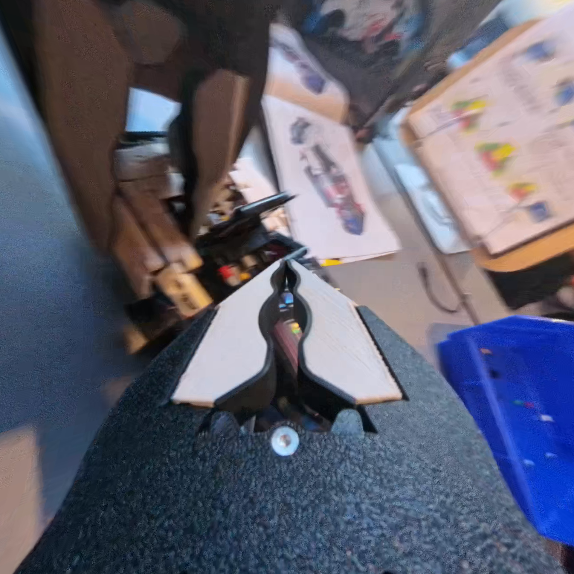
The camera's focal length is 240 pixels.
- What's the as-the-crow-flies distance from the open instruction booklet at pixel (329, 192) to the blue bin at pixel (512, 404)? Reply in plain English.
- Measured point to point, the open instruction booklet at pixel (329, 192) and the blue bin at pixel (512, 404) are 0.419 m apart.
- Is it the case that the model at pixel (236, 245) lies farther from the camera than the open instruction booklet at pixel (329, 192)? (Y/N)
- N
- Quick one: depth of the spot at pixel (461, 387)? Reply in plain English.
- Measured from the camera, the spot at pixel (461, 387) is 0.306 m away.
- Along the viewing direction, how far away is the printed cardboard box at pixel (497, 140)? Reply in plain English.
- In this image, the depth of the printed cardboard box at pixel (497, 140) is roughly 0.383 m.
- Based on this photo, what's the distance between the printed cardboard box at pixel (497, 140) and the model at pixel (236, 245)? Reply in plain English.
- The real-world distance between the printed cardboard box at pixel (497, 140) and the model at pixel (236, 245) is approximately 0.473 m.
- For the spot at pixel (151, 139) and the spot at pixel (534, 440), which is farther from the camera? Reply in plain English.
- Of the spot at pixel (151, 139) and the spot at pixel (534, 440), the more remote from the camera is the spot at pixel (534, 440).
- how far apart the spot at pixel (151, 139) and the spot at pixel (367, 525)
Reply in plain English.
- The distance of the spot at pixel (151, 139) from the spot at pixel (367, 525) is about 0.211 m.
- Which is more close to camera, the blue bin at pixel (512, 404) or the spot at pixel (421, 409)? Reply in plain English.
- Comparing the blue bin at pixel (512, 404) with the spot at pixel (421, 409), the nearer to the camera is the spot at pixel (421, 409).
